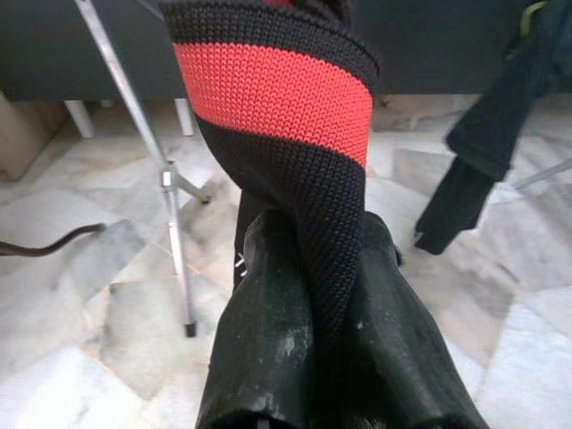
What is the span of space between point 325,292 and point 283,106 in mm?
33

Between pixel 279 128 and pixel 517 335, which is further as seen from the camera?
pixel 517 335

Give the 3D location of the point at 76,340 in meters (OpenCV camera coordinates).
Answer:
(-0.480, 0.284, 0.810)

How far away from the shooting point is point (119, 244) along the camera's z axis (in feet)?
3.252

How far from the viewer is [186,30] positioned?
0.063 meters

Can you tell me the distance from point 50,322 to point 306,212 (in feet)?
3.250

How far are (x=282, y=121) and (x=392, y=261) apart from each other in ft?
0.109

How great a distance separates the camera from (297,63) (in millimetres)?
60

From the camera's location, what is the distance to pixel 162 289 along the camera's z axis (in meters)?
0.897

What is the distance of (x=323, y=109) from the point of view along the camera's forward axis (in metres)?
0.062

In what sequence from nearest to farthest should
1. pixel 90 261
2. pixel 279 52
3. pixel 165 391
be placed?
pixel 279 52 → pixel 165 391 → pixel 90 261

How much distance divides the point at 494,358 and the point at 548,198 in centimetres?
63.0

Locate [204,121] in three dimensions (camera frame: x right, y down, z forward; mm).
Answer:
(-16, -19, 71)

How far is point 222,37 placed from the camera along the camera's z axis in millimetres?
60

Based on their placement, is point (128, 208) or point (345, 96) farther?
point (128, 208)

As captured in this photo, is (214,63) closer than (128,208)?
Yes

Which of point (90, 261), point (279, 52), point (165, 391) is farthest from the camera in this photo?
point (90, 261)

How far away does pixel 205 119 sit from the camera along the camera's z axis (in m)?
0.070

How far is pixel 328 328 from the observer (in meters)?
0.061

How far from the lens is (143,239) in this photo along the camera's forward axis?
1004mm

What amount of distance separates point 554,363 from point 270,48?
98.9 cm

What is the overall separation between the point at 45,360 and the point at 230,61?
0.953 metres

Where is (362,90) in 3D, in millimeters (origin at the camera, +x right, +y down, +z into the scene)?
(14, -23, 65)
